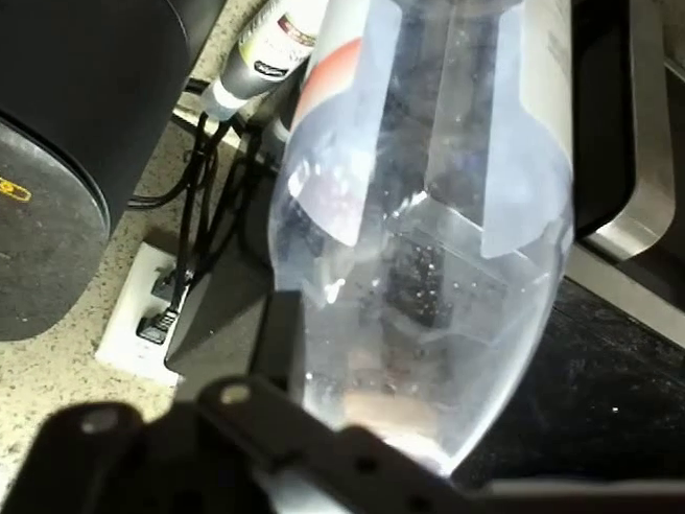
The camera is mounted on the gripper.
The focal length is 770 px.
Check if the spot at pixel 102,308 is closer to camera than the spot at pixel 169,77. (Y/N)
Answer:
N
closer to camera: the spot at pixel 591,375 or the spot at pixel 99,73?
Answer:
The spot at pixel 99,73 is closest.
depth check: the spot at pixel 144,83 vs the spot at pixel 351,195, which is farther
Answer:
the spot at pixel 144,83
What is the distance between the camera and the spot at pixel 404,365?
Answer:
7.4 inches.
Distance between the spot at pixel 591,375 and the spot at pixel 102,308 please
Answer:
Somewhere around 15.6 inches.
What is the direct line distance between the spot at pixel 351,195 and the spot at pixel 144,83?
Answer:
That's roughly 11.2 inches.
